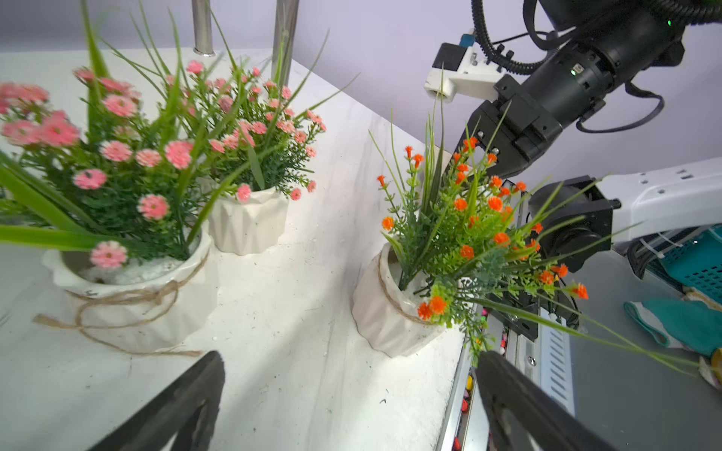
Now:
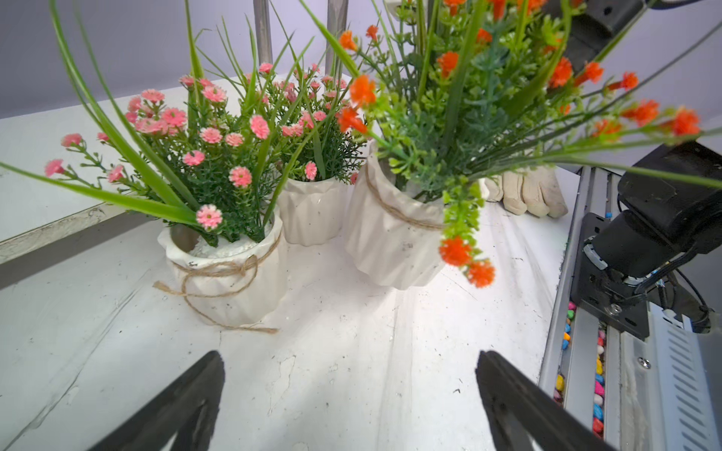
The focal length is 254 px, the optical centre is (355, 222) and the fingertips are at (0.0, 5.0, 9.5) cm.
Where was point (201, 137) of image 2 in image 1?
[102, 153]
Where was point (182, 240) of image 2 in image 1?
[76, 257]
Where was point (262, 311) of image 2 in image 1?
[184, 333]
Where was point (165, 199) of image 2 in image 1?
[50, 222]
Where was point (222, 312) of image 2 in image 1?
[133, 339]
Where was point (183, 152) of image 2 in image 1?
[75, 170]
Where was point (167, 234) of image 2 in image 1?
[55, 254]
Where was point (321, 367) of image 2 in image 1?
[250, 390]
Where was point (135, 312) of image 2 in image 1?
[10, 340]
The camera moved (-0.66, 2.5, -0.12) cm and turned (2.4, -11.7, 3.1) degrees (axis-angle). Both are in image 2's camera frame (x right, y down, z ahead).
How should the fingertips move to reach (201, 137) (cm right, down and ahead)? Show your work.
Match in image 1: (102, 153)
Lens distortion: small
Without the rotation = (102, 153) rotated by (-2.4, 11.7, -3.1) degrees = (188, 184)
Disparity in y = 184 − 137 = 47 px
Pixels from centre = 184 − 222 = -38 px
Depth = (focal length × move down − pixels from centre × move ahead) / disparity = (254 × 2.5 − (-38) × (-0.12)) / 47 = (635 − 4.56) / 47 = 630.44 / 47 = 13.4 cm
Right of the camera ≈ -8.1 cm
Down from the camera ≈ -4.2 cm
From the fingertips = (right, down, depth) − fingertips = (-8.1, -4.2, 13.4) − (0.0, 5.0, 9.5) = (-8.1, -9.2, 3.9) cm
Would the fingertips close on that exact spot? no
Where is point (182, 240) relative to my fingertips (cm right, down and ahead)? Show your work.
Match in image 1: (76, 257)
Lens distortion: small
Without the rotation = (76, 257) rotated by (-2.4, 11.7, -3.1) degrees = (171, 272)
Disparity in y = 272 − 240 = 32 px
Pixels from centre = 272 − 222 = 50 px
Depth = (focal length × move down − pixels from centre × move ahead) / disparity = (254 × 2.5 − 50 × (-0.12)) / 32 = (635 − (-6)) / 32 = 641 / 32 = 20.0 cm
Right of the camera = (x − centre x) × depth / focal length = (182 − 355) × 20.0 / 254 = -13.6 cm
Down from the camera = (y − centre y) × depth / focal length = (240 − 222) × 20.0 / 254 = 1.4 cm
From the fingertips = (right, down, depth) − fingertips = (-13.6, 1.4, 20.0) − (0.0, 5.0, 9.5) = (-13.6, -3.6, 10.5) cm
Would the fingertips close on that exact spot? no
